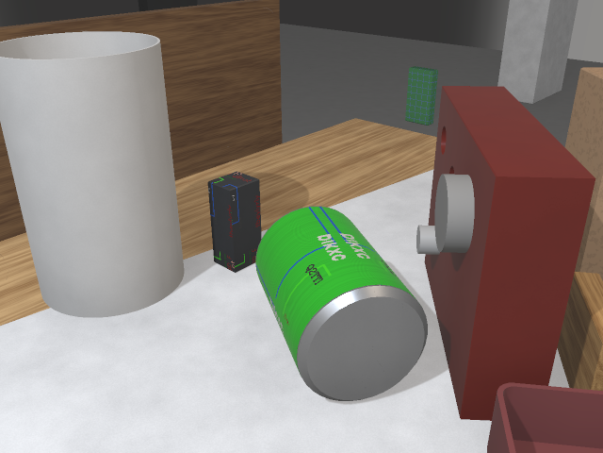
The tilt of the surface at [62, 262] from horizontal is 90 deg.
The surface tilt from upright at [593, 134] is 0 deg.
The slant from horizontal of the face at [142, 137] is 90 deg.
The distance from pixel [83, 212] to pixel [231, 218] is 107 mm.
